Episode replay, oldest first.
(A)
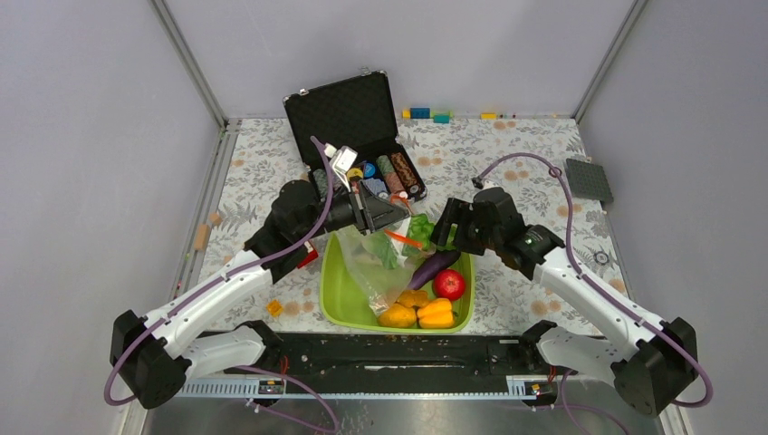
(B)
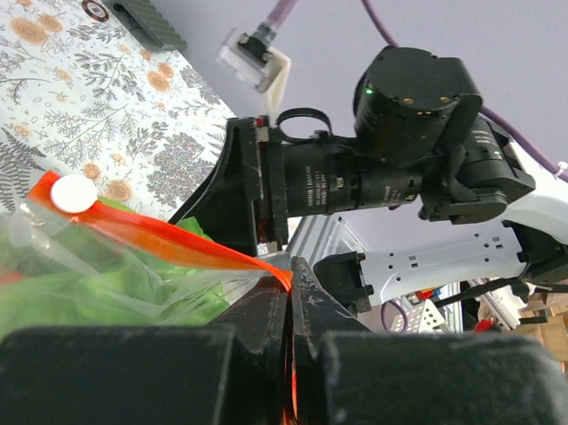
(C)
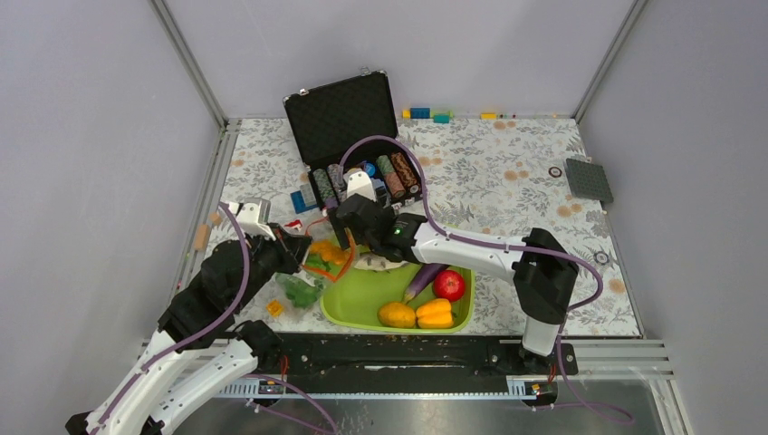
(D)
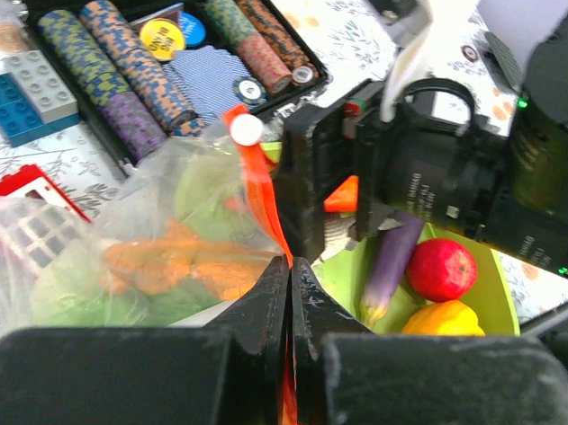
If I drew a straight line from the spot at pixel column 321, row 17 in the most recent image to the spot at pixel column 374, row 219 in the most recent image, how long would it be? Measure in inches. The segment joining the spot at pixel column 321, row 17 in the most recent image and the spot at pixel column 374, row 219 in the most recent image has a length of 19.7in.
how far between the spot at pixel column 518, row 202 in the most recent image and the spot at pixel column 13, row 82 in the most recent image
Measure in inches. The 3D distance between the spot at pixel column 518, row 202 in the most recent image and the spot at pixel column 13, row 82 in the most recent image comes to 16.8in.
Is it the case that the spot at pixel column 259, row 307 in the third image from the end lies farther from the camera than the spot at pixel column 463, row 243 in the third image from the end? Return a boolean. False
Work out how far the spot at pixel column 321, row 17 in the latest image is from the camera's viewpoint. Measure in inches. The spot at pixel column 321, row 17 in the latest image appears at a camera distance of 24.2in.
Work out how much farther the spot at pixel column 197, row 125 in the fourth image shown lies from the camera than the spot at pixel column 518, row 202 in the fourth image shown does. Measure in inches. The spot at pixel column 197, row 125 in the fourth image shown is farther from the camera than the spot at pixel column 518, row 202 in the fourth image shown by 9.0in.
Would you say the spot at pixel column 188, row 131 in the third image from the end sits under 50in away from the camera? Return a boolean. True
